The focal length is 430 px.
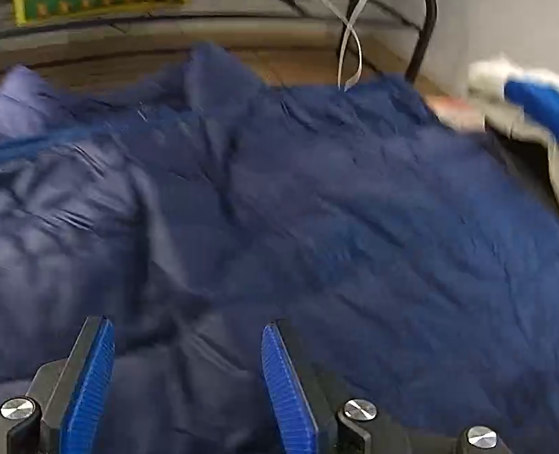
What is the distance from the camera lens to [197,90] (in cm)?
32.1

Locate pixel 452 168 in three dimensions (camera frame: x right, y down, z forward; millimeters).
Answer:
(143, -46, 327)

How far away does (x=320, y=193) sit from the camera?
10.60 inches

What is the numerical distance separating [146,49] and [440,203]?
39.43 inches

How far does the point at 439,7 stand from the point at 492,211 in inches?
54.32

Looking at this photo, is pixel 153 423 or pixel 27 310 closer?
pixel 153 423

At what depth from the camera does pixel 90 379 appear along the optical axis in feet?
0.27

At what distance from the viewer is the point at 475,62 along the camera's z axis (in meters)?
1.29

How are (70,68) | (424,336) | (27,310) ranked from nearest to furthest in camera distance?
(27,310)
(424,336)
(70,68)

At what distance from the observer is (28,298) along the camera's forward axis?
0.18 meters

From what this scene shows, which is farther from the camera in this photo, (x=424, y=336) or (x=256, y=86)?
(x=256, y=86)

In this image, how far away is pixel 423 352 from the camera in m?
0.21

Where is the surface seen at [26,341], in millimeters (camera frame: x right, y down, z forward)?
(-110, 52, 162)

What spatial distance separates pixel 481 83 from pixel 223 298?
375 millimetres

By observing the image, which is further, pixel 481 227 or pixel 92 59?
pixel 92 59

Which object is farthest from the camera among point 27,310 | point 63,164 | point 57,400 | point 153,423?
point 63,164

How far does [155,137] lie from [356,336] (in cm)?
18.9

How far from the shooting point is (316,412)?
0.264 feet

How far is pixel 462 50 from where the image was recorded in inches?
51.93

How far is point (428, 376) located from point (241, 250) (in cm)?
12.0

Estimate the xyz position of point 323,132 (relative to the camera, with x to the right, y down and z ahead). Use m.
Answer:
(0.035, -0.072, 0.324)

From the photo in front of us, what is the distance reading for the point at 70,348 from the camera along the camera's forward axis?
16.6cm

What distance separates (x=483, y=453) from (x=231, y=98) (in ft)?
0.99
